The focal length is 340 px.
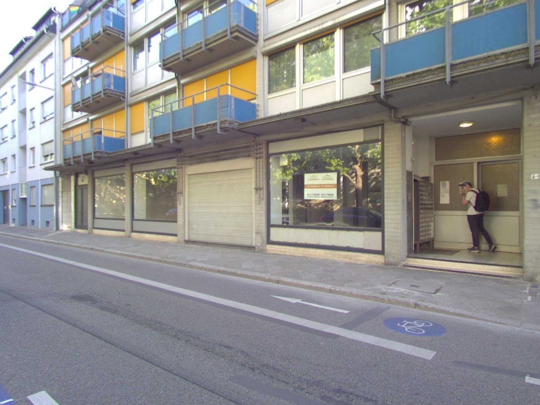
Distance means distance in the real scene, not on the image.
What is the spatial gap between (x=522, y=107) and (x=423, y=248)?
404 cm

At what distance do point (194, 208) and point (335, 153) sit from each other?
220 inches

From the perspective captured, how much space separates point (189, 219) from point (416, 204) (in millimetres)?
7916

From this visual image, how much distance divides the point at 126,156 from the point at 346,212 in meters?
9.72

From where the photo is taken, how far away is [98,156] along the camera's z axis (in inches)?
569

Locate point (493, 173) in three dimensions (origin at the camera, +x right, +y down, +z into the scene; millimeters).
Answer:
(5707, -729, 9122)

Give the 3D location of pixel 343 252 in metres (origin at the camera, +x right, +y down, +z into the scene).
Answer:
(1.89, 1.25, 8.91)

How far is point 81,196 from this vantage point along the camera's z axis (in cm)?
1866

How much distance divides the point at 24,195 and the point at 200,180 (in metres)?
21.0

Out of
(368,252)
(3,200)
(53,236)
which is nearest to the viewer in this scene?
(368,252)

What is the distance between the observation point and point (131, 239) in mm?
15207

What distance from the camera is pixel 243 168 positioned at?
36.4 ft

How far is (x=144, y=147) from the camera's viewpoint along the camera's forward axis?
12.9 m

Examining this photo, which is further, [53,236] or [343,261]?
[53,236]

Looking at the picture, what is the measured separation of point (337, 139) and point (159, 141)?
239 inches

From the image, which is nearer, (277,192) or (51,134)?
(277,192)

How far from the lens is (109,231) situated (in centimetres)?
1661

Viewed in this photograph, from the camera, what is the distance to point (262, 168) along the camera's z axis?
1043cm

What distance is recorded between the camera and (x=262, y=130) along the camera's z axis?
9.91m

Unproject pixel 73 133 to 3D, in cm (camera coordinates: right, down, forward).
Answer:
(-1163, -395, 1949)

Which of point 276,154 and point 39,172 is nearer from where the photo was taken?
point 276,154

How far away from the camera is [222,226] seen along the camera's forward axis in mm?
11676

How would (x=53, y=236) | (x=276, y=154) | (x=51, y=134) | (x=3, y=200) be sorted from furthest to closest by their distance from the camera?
(x=3, y=200)
(x=51, y=134)
(x=53, y=236)
(x=276, y=154)
